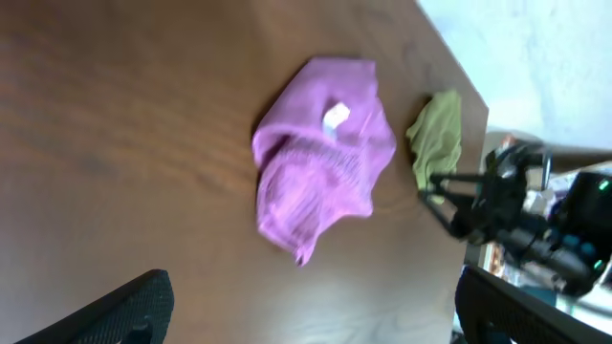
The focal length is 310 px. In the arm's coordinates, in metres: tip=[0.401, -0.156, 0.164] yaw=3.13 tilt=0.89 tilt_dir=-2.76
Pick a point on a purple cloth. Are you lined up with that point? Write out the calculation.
Purple cloth: pixel (321, 165)
Spot straight below the gripper: (112, 194)
Error right in the image ≈ 0.160 m
Error up in the image ≈ 0.010 m
Image right, in the arm's axes = (cos(yaw), sin(yaw)) = (cos(3.13), sin(3.13)) = (-1.000, 0.012)
Image up, in the arm's axes = (-sin(yaw), cos(yaw)) = (-0.012, -1.000)
Move = error right × image right + error up × image up = 0.160 × (-1.000, 0.012) + 0.010 × (-0.012, -1.000) = (-0.160, -0.008) m
New position = tip + move = (0.401, -0.156) + (-0.160, -0.008) = (0.241, -0.164) m
Length of the move = √((-0.160)² + (-0.008)²) = 0.160 m
Lined up (within 0.02 m)? 0.160 ≥ 0.02, so no
